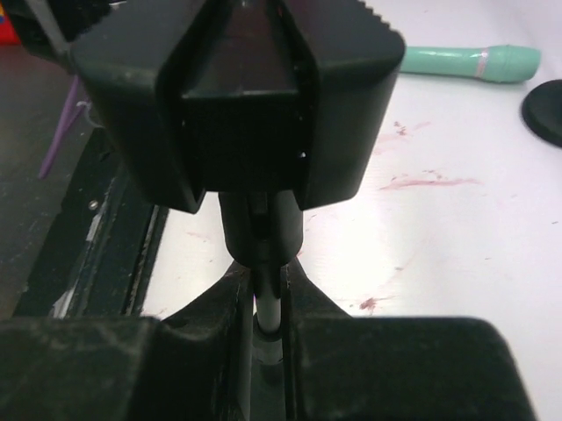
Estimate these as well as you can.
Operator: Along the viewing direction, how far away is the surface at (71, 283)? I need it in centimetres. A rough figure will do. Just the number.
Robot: 38
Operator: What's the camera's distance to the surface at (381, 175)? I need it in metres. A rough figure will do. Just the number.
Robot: 0.41
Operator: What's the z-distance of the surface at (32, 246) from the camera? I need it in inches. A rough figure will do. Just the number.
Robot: 16
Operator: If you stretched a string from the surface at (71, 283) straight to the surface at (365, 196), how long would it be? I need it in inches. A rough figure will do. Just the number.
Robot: 14
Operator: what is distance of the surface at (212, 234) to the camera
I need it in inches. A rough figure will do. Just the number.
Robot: 16
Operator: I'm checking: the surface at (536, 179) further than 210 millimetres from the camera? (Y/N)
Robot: Y.
